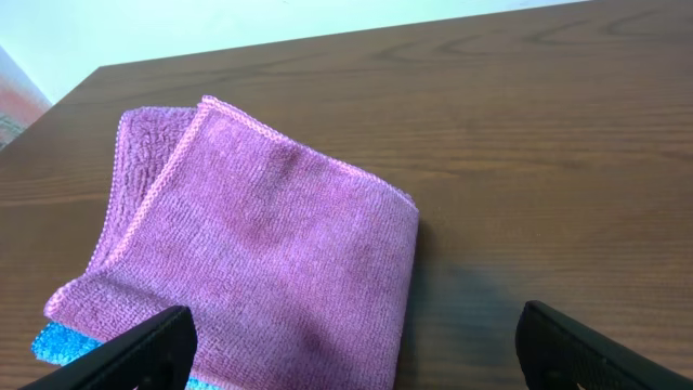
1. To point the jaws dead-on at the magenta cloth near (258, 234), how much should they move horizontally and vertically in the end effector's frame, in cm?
left: 4.4 cm, then down: 2.1 cm
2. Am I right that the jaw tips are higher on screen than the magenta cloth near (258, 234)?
no
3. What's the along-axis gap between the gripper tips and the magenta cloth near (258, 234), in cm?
7.6 cm
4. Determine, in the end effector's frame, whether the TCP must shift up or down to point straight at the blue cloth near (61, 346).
down
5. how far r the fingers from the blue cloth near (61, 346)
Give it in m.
0.163 m
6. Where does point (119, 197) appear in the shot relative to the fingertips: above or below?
above
